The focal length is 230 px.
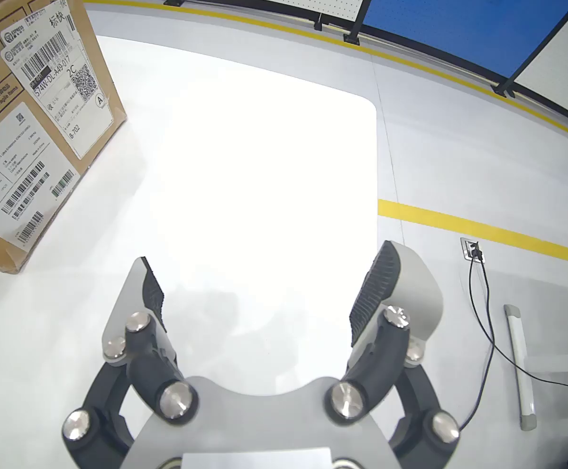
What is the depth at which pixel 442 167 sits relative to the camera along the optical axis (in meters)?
1.351

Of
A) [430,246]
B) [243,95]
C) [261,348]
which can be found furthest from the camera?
[430,246]

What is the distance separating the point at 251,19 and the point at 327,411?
2434mm

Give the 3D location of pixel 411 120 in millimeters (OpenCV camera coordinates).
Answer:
(821, -727, 1477)

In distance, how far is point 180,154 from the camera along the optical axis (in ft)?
0.953

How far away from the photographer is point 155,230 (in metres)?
0.242

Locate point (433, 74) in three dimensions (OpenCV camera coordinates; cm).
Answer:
(119.3, -126.4, 177.5)

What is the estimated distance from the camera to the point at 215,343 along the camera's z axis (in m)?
0.206

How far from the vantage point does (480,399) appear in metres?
0.846

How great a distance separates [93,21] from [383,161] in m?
2.315

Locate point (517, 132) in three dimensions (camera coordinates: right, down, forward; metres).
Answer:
(1.786, -0.777, 1.680)

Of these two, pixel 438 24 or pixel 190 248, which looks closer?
pixel 190 248

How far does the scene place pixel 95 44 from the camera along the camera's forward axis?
0.713ft

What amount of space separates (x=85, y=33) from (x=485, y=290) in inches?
61.15

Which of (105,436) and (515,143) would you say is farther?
(515,143)

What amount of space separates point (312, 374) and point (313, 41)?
2.176 metres

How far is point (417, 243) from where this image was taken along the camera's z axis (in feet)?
3.788

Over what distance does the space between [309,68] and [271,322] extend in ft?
5.845

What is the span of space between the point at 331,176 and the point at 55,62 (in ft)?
1.037

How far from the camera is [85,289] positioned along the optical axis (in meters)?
0.206

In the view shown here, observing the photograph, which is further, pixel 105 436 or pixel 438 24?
pixel 438 24

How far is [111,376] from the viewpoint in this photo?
72mm

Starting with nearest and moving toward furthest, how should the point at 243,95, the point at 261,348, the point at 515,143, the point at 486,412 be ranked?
the point at 261,348, the point at 243,95, the point at 486,412, the point at 515,143
